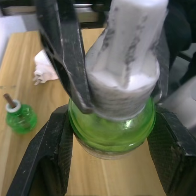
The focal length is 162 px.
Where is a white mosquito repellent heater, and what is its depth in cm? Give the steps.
Pixel: (45, 69)
Opposite edges: (34, 57), (46, 81)
Span in pixels = √((46 − 34)² + (81 − 57)²) = 27 px
Actual span ≈ 5.3 cm
Depth = focal length × actual span / span in pixels = 162 × 5.3 / 27 = 31.8 cm
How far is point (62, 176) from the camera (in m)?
0.064
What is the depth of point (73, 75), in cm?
6.2
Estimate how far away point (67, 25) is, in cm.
6.1
